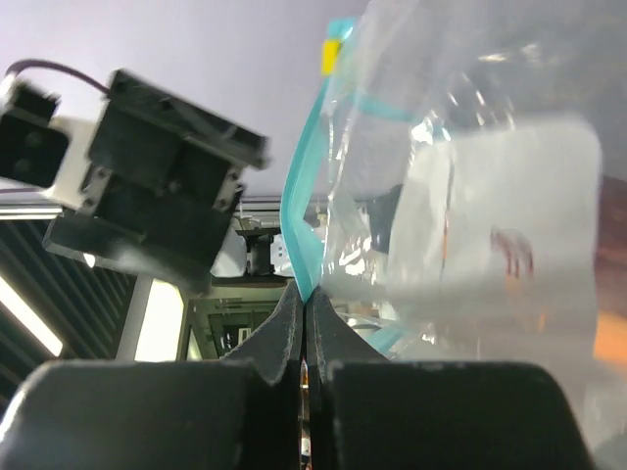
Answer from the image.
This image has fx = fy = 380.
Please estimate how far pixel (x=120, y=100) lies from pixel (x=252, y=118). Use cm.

Approximately 50.6 centimeters

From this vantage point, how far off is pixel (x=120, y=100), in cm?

Approximately 22.8 centimeters

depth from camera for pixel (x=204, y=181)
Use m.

Approximately 0.261 meters

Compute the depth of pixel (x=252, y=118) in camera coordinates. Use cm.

Approximately 71.5 centimeters

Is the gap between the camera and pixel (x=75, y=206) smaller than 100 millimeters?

No

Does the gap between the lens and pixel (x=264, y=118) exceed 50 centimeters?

Yes

